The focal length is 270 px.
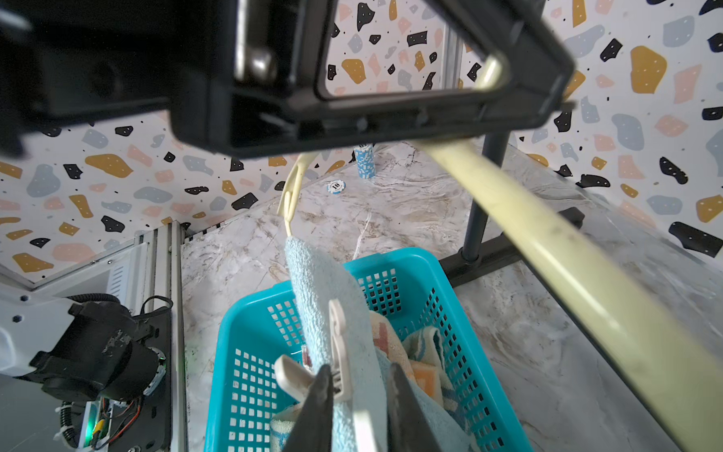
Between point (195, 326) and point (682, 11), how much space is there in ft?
2.520

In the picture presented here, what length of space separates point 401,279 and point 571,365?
221 millimetres

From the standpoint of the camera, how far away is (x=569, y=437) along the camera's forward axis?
0.287 meters

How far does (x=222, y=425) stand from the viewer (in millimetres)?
252

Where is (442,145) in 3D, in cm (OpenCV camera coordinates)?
(2.2, -2.0, 7.4)

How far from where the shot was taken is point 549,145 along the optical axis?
21.31 inches

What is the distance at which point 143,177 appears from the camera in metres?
0.525

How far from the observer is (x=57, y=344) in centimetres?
27.2

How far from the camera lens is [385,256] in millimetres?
337

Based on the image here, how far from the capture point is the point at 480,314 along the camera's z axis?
379 millimetres

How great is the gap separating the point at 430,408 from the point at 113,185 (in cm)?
63.3

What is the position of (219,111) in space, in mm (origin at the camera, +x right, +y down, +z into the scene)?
(-29, -22, 56)

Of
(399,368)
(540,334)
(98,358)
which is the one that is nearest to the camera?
(399,368)

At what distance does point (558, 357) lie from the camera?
0.334 meters

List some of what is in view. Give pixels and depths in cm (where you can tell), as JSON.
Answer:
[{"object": "white clothespin", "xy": [340, 344]}, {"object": "cream hanger", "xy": [566, 273]}, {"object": "chip", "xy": [336, 186], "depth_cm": 59.3}]

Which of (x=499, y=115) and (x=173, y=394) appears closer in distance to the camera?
(x=499, y=115)

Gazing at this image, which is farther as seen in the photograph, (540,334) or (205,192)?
(205,192)

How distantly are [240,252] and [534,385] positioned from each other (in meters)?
0.492
